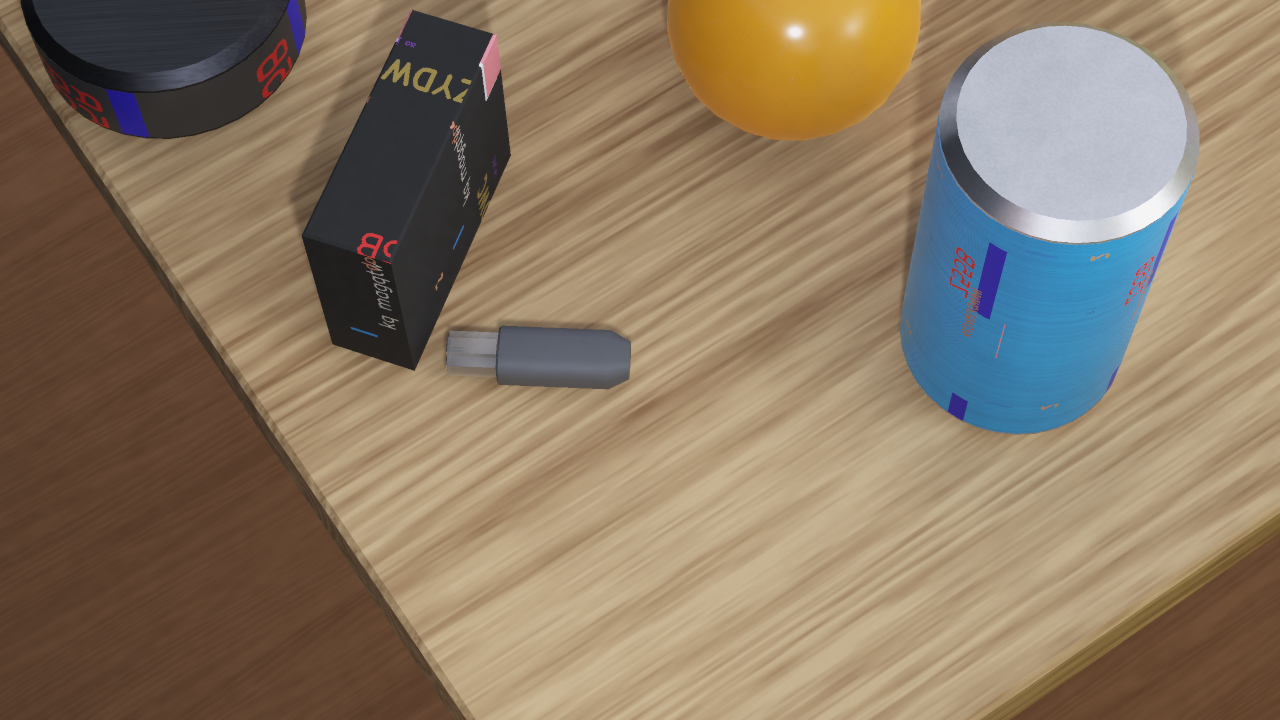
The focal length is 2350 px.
- nearer the camera? the plug seen at (x=541, y=356) or the can seen at (x=1043, y=223)
- the can
- How far is the box seen at (x=410, y=190) to pixel (x=904, y=337), in cm?
- about 15 cm
- distance camera pixel (x=908, y=236)
Measure in cm.
- about 72 cm
